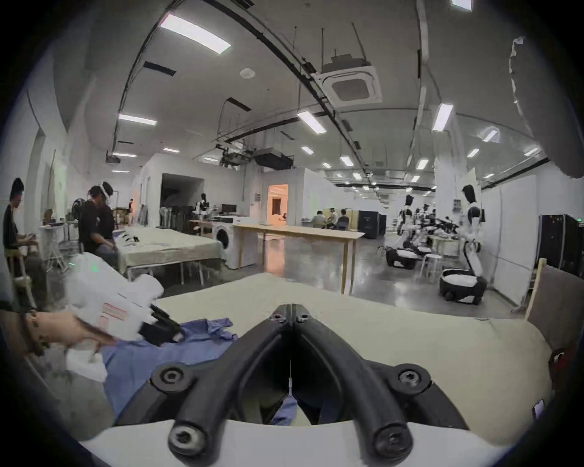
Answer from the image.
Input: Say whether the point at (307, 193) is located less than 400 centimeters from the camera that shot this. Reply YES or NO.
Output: NO.
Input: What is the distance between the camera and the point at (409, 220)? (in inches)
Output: Maybe 116.7 inches.
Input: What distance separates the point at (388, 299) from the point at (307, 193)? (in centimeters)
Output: About 613.8 centimeters.
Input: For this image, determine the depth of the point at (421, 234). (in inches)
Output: The depth is 147.7 inches.
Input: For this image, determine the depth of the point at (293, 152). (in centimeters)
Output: Roughly 839.1 centimeters.
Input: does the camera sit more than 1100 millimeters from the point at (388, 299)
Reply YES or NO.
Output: YES.
